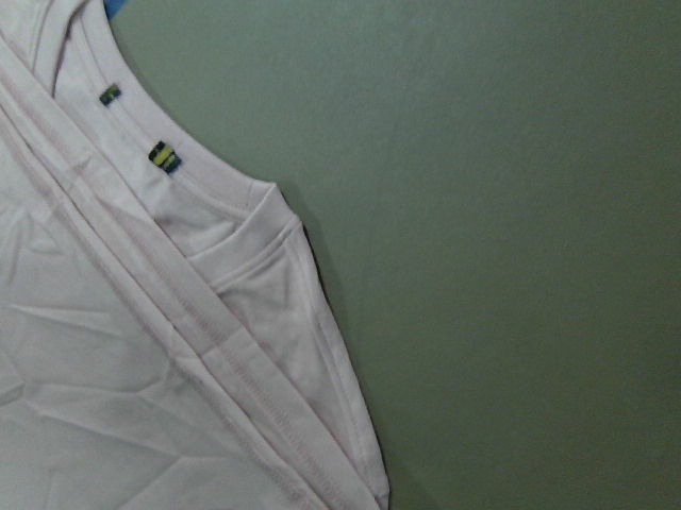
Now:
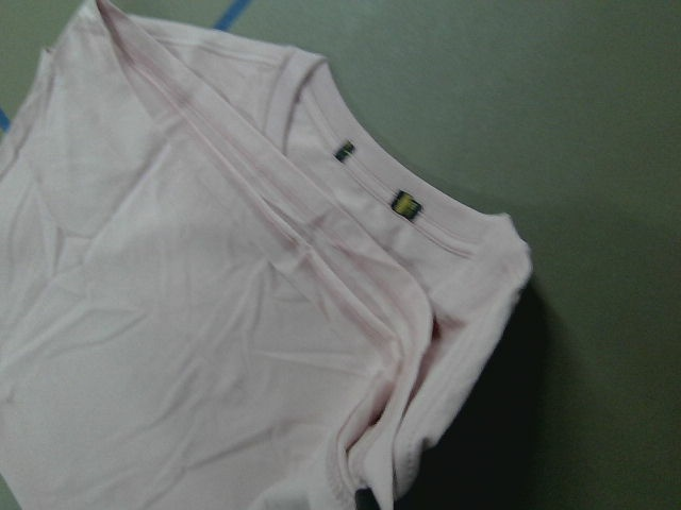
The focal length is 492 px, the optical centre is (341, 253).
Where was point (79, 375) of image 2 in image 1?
out of view
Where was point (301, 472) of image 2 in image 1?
out of view
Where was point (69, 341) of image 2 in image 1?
out of view
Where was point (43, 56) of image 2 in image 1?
out of view
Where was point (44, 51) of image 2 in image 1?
out of view
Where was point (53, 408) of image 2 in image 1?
out of view
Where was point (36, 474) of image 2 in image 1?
out of view
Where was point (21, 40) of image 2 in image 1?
out of view
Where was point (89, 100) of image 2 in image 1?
out of view
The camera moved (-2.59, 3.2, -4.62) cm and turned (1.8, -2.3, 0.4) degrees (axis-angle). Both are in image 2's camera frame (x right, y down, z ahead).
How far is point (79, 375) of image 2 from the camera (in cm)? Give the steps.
Same point in image 1: out of view, so can't triangulate
Depth: about 34.2 cm
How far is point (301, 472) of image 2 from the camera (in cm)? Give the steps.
Same point in image 1: out of view, so can't triangulate
Depth: about 27.7 cm
